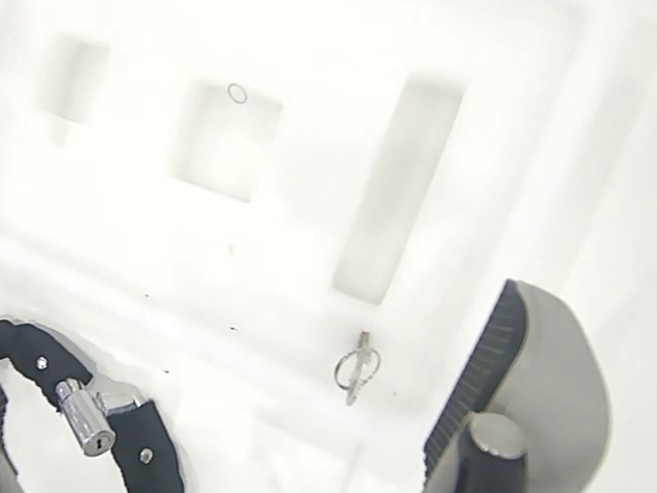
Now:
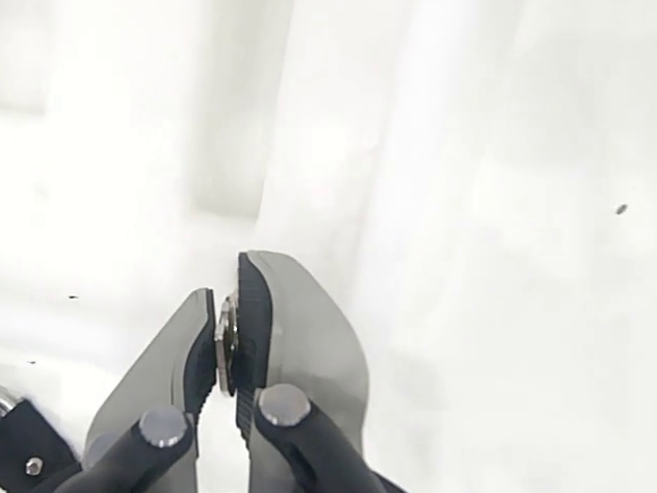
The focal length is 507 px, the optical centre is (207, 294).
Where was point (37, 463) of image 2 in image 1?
[149, 454]
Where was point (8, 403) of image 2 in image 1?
[138, 400]
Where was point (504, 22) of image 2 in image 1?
[583, 186]
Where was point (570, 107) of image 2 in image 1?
[629, 254]
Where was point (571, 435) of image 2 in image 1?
out of view
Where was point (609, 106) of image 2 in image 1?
out of view
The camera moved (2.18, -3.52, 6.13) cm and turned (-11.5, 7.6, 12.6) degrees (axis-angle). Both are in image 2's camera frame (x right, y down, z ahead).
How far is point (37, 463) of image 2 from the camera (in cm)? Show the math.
Same point in image 1: (149, 454)
Lens distortion: small
With the camera's turn undone = (149, 454) rotated by (11.5, -7.6, -12.6) degrees = (109, 366)
Parallax in y = 366 − 463 = -97 px
Pixels from centre = 366 − 294 = 72 px
Depth = (focal length × move down − pixels from centre × move ahead) ÷ parallax = (507 × (-3.52) − 72 × 6.13) ÷ (-97) = (-1784.64 − 441.36) ÷ (-97) = -2226 ÷ (-97) = 22.9 cm
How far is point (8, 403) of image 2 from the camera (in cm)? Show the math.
Same point in image 1: (138, 400)
Lens distortion: small
With the camera's turn undone = (138, 400) rotated by (11.5, -7.6, -12.6) degrees = (85, 319)
Parallax in y = 319 − 403 = -84 px
Pixels from centre = 319 − 294 = 25 px
Depth = (focal length × move down − pixels from centre × move ahead) ÷ parallax = (507 × (-3.52) − 25 × 6.13) ÷ (-84) = (-1784.64 − 153.25) ÷ (-84) = -1937.89 ÷ (-84) = 23.1 cm
